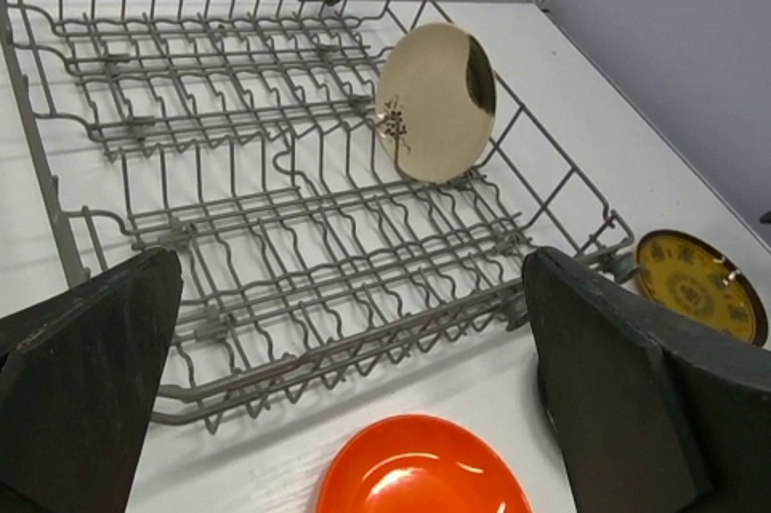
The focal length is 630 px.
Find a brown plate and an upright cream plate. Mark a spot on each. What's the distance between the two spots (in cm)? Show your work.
Brown plate: at (701, 284), depth ≈ 65.6 cm
Upright cream plate: at (433, 101), depth ≈ 60.0 cm
Difference across the image ≈ 34.1 cm
Depth difference = 65.6 − 60.0 = 5.6 cm
Total distance = √(difference across the image² + depth difference²) = √(34.1² + 5.6²) = 34.6 cm
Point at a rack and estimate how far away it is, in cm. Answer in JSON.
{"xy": [64, 225], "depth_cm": 37.2}
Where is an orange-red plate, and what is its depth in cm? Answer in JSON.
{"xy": [425, 499], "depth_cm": 41.3}
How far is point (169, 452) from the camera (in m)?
0.383
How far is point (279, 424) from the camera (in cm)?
41.7
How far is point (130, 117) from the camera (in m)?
0.540
